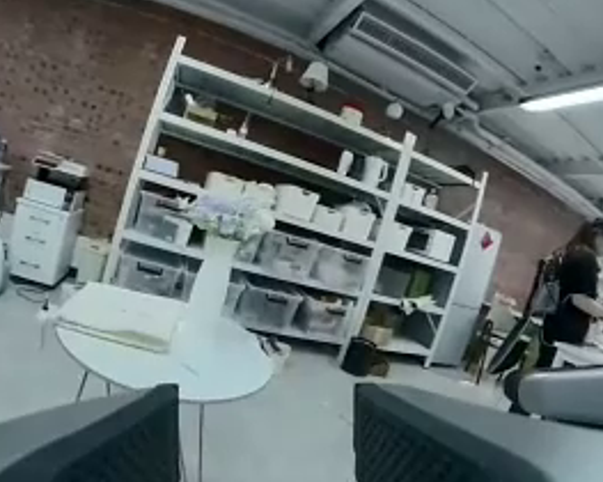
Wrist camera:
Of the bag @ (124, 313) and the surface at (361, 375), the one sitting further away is the surface at (361, 375).
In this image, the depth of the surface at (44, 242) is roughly 2.0 m.
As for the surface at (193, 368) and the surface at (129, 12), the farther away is the surface at (129, 12).
